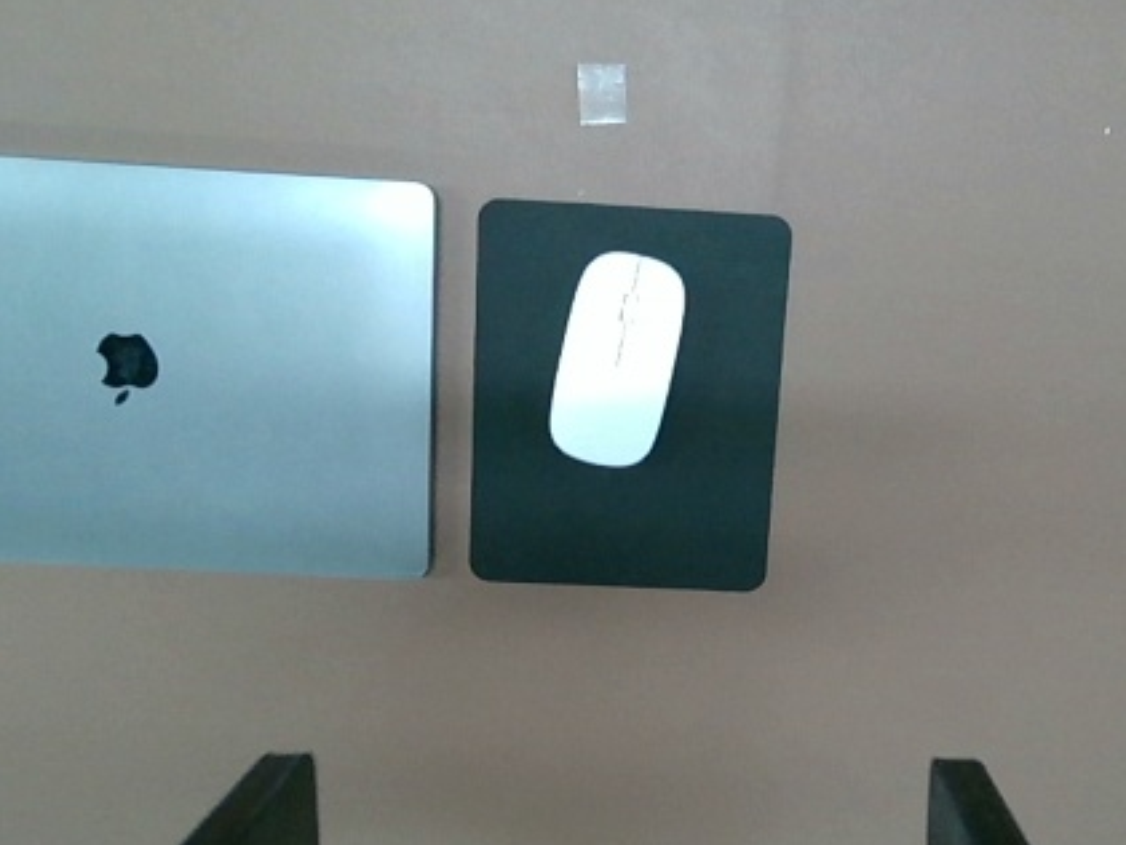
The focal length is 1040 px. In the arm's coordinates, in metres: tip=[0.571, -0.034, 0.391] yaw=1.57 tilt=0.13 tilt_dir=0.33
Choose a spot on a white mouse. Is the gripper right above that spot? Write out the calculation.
White mouse: at (624, 314)
Spot straight below the gripper: (640, 363)
Error right in the picture ≈ -0.007 m
Error up in the picture ≈ 0.025 m
Picture right, in the arm's axes = (cos(yaw), sin(yaw)) = (cos(1.57), sin(1.57)) = (0.001, 1.000)
Picture up, in the arm's axes = (-sin(yaw), cos(yaw)) = (-1.000, 0.001)
Move = error right × picture right + error up × picture up = -0.007 × (0.001, 1.000) + 0.025 × (-1.000, 0.001) = (-0.025, -0.007) m
Goal = tip + move = (0.571, -0.034) + (-0.025, -0.007) = (0.546, -0.041) m
Distance to move = √((-0.025)² + (-0.007)²) = 0.026 m
Lined up (within 0.02 m)? 0.026 ≥ 0.02, so no
